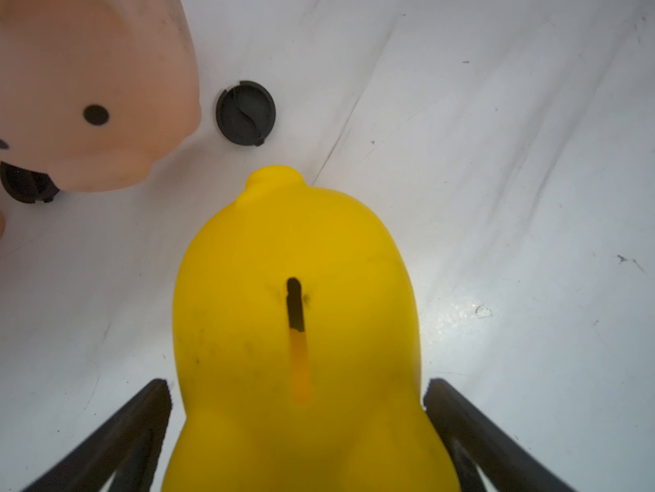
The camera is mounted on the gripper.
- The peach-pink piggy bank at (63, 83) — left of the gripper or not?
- Yes
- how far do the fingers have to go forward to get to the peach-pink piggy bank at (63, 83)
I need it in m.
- Approximately 0.036 m
